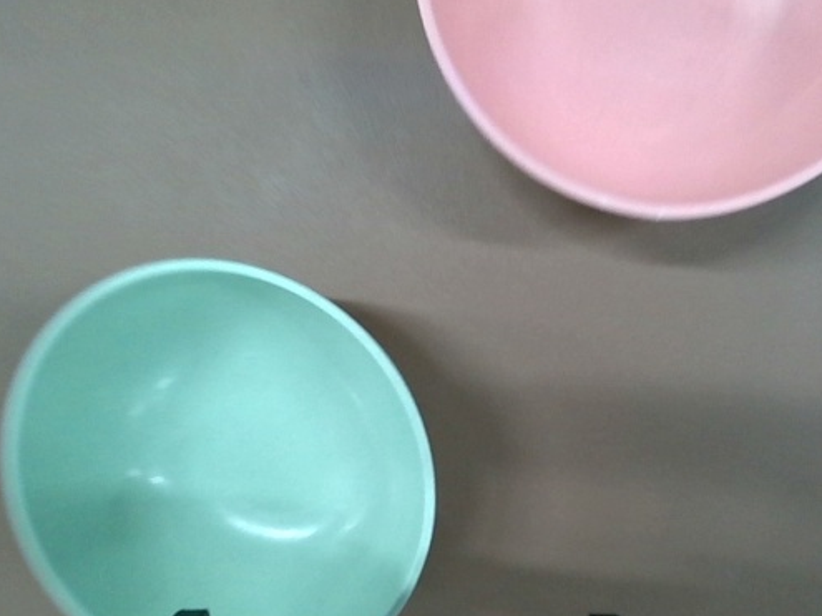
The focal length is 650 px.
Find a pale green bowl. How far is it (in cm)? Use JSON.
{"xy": [216, 445], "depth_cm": 23.9}
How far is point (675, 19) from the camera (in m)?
0.200
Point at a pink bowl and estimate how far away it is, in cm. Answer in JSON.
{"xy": [648, 105], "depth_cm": 20.3}
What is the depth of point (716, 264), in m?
0.219
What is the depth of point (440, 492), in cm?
24.4
